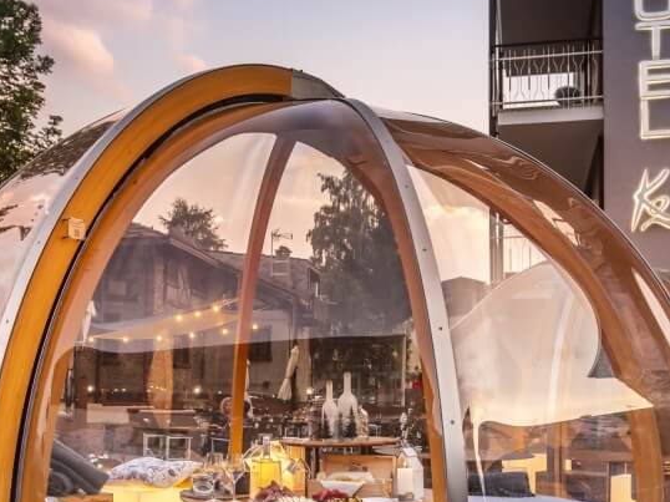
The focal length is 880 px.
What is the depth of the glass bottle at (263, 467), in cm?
500.0
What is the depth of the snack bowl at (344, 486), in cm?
456.6
